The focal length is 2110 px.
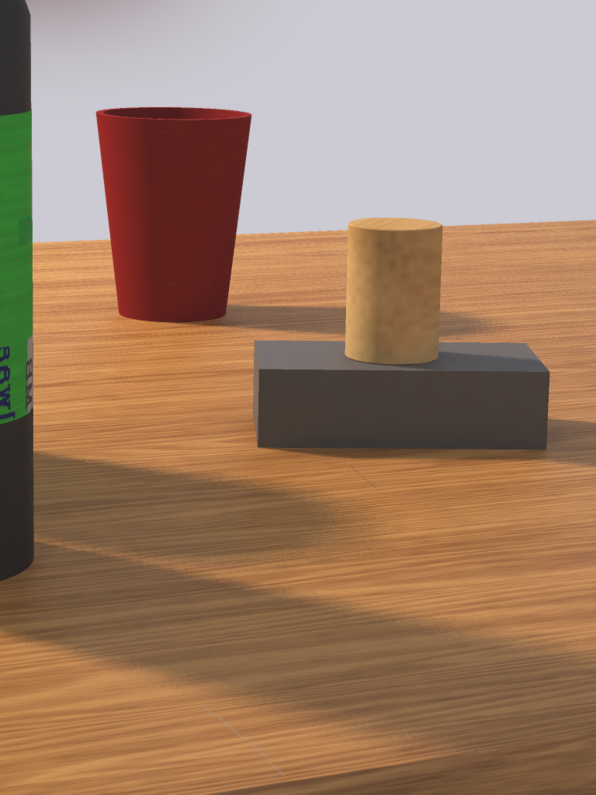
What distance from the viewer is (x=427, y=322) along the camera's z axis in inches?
26.59

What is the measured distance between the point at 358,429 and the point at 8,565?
0.565 ft

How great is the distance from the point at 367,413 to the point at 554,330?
9.22 inches

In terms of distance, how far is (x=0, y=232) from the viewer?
0.508 metres

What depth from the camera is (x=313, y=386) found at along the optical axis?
66.6 cm

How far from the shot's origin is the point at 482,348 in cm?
70.5

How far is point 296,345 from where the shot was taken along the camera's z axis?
70.5cm

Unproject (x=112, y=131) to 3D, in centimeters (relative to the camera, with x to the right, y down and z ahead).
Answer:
(-7.6, -10.9, 87.0)

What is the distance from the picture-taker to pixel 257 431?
0.675 meters

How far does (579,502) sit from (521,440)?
0.214ft

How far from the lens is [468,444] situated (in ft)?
2.208

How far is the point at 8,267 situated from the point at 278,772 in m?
0.161

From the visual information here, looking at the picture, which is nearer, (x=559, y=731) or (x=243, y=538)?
(x=559, y=731)

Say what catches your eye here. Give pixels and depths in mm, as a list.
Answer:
- cup (173,207): 869 mm

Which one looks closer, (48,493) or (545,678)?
(545,678)

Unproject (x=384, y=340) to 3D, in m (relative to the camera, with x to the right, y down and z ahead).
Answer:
(0.028, -0.018, 0.673)

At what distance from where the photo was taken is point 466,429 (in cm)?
67.2

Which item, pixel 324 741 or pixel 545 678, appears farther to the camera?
pixel 545 678
